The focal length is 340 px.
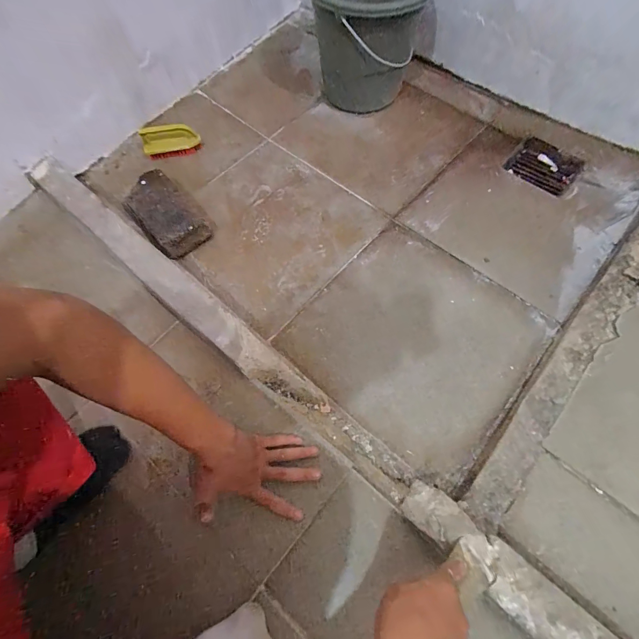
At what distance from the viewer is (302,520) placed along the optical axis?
1.603ft

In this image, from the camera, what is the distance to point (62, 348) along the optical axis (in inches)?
12.37

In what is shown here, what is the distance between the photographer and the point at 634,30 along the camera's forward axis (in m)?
0.693

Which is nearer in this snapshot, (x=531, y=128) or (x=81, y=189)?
(x=81, y=189)

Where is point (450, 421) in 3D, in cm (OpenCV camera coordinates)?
(21.8, 17.0, 57.0)

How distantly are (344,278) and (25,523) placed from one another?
587mm

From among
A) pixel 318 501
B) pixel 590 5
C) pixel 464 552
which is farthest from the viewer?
pixel 590 5

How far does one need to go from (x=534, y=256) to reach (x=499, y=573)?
56.3 centimetres

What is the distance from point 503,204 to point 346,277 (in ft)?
1.299

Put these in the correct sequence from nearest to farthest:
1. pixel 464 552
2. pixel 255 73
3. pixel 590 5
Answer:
pixel 464 552, pixel 590 5, pixel 255 73

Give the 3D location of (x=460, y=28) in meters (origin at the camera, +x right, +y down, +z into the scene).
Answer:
(0.345, -0.711, 0.840)

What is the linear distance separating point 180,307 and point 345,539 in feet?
1.444

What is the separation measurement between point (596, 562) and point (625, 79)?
0.927m

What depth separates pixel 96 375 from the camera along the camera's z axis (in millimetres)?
339

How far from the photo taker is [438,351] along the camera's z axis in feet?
2.062

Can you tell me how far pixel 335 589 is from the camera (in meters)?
0.457

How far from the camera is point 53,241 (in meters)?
0.731

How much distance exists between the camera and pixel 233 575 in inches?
18.20

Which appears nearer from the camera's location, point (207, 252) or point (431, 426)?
point (431, 426)

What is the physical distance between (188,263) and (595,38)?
3.209 ft

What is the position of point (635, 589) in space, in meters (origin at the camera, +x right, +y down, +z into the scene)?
(0.402, 0.343, 0.437)

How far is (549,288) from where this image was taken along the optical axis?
26.24 inches

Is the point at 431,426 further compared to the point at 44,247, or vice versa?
the point at 44,247
